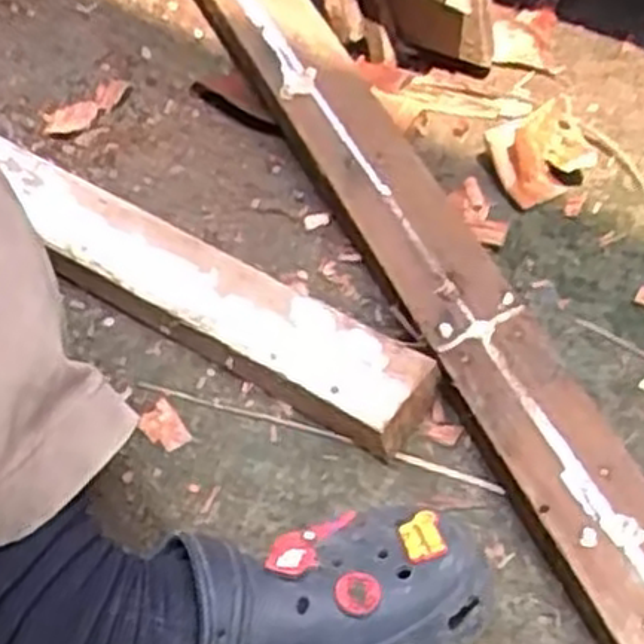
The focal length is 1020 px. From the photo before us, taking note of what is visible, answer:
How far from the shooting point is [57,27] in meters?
0.916

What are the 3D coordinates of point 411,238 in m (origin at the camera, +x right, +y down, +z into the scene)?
(0.056, -0.051, 0.643)

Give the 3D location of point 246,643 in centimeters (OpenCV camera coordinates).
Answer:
(-3.5, 14.5, 45.2)

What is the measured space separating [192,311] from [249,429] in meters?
0.079

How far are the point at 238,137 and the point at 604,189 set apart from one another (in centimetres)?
28.4

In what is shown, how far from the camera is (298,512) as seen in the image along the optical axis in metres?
0.585

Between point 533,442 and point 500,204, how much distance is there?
0.697 ft

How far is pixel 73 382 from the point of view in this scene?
18.91 inches

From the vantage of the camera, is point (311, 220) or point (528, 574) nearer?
point (528, 574)

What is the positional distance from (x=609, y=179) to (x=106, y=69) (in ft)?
1.381

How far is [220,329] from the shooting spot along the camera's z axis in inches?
24.65

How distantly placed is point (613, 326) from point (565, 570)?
184 mm

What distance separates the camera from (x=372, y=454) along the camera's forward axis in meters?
0.598

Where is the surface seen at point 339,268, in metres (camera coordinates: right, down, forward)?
(0.013, -0.036, 0.701)

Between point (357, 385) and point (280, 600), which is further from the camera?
point (357, 385)

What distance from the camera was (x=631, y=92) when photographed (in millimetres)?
760

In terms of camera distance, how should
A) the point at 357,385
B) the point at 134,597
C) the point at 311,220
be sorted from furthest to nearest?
the point at 311,220
the point at 357,385
the point at 134,597

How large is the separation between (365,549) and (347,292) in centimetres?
23.0

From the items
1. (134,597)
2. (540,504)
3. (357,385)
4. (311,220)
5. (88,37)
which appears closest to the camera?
(134,597)

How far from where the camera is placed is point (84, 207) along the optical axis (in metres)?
0.704

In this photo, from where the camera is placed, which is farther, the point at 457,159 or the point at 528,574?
the point at 457,159

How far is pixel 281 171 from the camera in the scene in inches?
30.72

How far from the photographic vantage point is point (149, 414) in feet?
2.089
